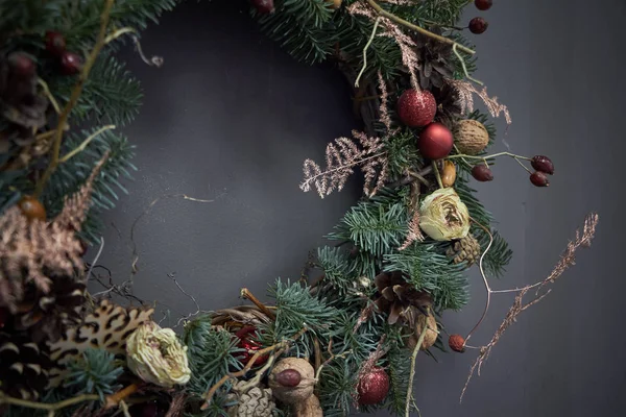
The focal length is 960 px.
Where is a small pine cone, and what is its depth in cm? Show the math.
Location: (465, 250)
Opposite edges: (446, 253), (480, 247)
Size in the image = sqrt((480 - 446)**2 + (253 - 247)**2) = 35 px
Physical size ~ 3.3 cm
Depth = focal length * physical size / size in the image = 960 * 3.3 / 35 = 90.5 cm
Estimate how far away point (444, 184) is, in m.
0.906
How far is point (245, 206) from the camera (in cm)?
95.4
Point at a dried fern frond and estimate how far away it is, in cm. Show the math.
Location: (346, 164)
Opposite edges: (301, 185), (386, 152)
Size in the image = sqrt((386 - 301)**2 + (185 - 152)**2) = 91 px
Physical size ~ 8.5 cm
Depth = focal length * physical size / size in the image = 960 * 8.5 / 91 = 89.7 cm
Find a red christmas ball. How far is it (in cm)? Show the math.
Location: (416, 107)
Opposite edges: (398, 108), (436, 106)
Size in the image = sqrt((436 - 398)**2 + (108 - 106)**2) = 38 px
Physical size ~ 3.6 cm
Depth = focal length * physical size / size in the image = 960 * 3.6 / 38 = 90.9 cm
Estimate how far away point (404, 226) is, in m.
0.885
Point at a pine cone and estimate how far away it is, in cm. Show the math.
Location: (51, 309)
Opposite edges: (18, 329), (83, 284)
Size in the image = sqrt((83 - 18)**2 + (329 - 284)**2) = 79 px
Physical size ~ 5.9 cm
Depth = focal length * physical size / size in the image = 960 * 5.9 / 79 = 71.7 cm
